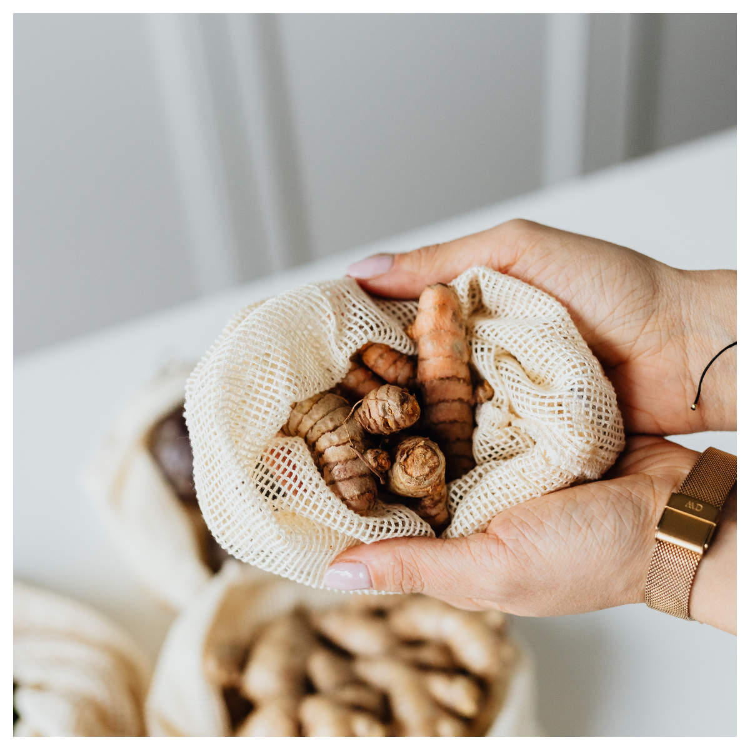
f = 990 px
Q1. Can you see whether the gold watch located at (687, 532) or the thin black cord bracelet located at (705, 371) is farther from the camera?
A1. thin black cord bracelet

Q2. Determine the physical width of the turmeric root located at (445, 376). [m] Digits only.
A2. 0.017

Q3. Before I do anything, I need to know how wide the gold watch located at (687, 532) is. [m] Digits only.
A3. 0.017

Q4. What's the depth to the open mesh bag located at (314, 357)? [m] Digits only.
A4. 0.318

